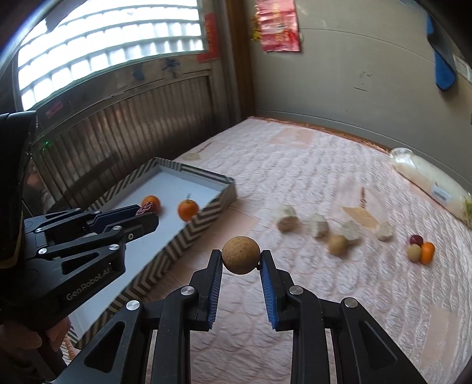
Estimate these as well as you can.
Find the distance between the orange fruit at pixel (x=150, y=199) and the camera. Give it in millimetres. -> 273 mm
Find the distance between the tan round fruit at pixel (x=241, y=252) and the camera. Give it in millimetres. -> 109 mm
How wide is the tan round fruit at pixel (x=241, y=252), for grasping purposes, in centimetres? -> 2.4 cm
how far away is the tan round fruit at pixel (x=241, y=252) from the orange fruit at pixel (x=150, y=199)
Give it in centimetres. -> 22.3 cm
